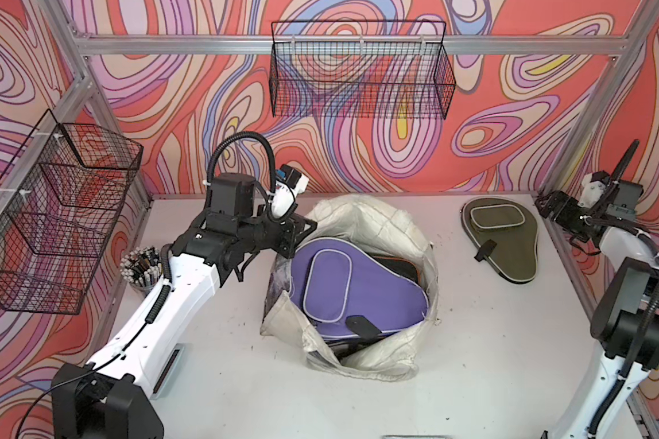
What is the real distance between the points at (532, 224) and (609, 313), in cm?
57.8
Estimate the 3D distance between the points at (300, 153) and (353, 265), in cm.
45.1
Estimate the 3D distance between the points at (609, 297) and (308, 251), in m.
0.501
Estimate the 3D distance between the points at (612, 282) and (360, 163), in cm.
71.4
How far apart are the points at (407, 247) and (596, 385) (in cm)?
36.1
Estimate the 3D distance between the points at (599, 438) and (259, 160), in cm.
95.6
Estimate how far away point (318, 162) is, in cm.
117.8
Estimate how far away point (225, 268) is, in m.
0.580
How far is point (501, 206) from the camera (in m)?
1.163
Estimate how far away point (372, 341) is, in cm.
77.8
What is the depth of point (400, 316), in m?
0.800
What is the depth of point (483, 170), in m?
1.211
